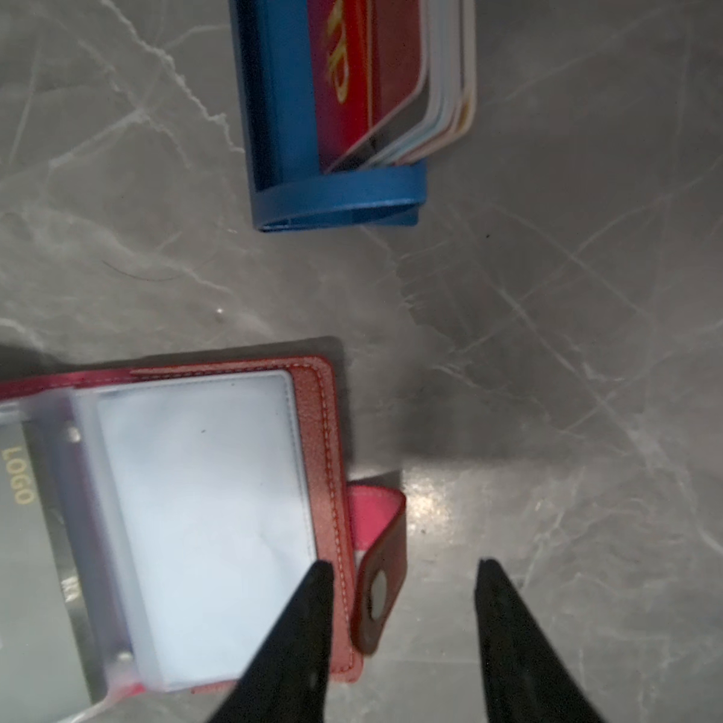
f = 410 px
Query: Starting above the pale card at (204,519), does the gripper need to move right in the image to reach the red VIP card at (362,70)?
Result: yes
Query: If the box drawn around the red VIP card at (362,70) is expanded until it covers the pale card at (204,519) too, which vertical edge of the box stays where it was, the left or right one?
Result: right
